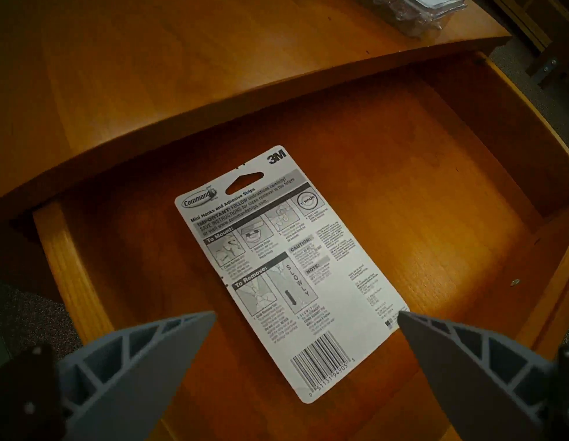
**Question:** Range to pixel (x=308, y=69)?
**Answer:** 0.169 metres

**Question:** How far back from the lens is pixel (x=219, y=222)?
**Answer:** 0.208 metres

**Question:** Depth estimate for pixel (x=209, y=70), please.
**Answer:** 0.154 metres

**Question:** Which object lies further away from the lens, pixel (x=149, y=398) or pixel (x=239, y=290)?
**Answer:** pixel (x=239, y=290)

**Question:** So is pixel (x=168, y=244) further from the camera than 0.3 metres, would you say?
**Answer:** no

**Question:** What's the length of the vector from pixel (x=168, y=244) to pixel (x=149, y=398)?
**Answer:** 0.150 metres

